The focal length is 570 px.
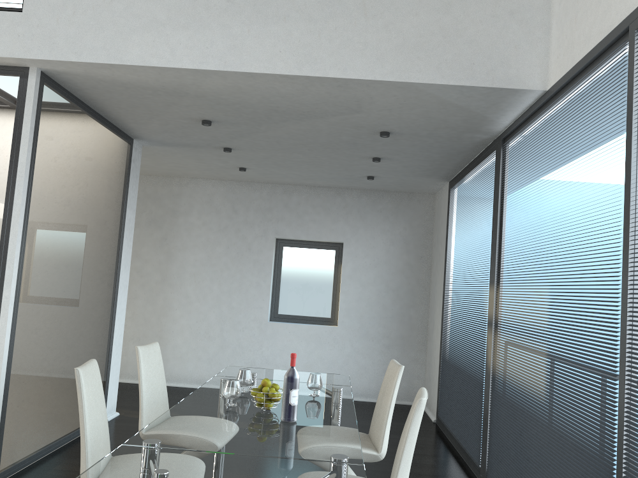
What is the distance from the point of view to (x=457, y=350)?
17.7 ft

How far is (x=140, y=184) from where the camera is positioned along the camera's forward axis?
24.5 feet

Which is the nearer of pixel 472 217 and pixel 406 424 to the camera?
pixel 406 424

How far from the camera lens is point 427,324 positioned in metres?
7.22

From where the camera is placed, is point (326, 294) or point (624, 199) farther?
point (326, 294)

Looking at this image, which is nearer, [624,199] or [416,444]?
[624,199]

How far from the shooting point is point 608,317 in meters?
2.51

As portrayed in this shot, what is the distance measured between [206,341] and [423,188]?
338 cm

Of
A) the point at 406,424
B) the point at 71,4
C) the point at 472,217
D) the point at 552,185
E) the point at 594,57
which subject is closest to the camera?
the point at 406,424

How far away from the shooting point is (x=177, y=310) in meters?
7.32

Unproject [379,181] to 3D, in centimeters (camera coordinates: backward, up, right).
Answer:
(-674, 69, 72)

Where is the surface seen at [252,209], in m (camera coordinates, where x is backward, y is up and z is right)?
(-7.41, 0.39, -0.87)

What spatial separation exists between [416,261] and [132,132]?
3.83 m

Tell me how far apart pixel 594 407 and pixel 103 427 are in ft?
7.45

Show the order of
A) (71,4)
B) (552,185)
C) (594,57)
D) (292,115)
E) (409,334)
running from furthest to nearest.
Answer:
(409,334) > (292,115) > (71,4) > (552,185) > (594,57)

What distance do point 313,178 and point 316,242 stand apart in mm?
1030

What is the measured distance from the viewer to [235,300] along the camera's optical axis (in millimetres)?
7317

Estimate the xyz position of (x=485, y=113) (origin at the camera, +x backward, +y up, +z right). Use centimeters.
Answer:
(-398, 89, 118)

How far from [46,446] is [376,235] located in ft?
14.6

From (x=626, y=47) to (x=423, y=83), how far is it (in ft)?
3.96

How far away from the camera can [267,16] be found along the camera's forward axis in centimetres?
357

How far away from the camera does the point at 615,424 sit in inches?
93.7

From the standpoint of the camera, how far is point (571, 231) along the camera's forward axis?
303 centimetres
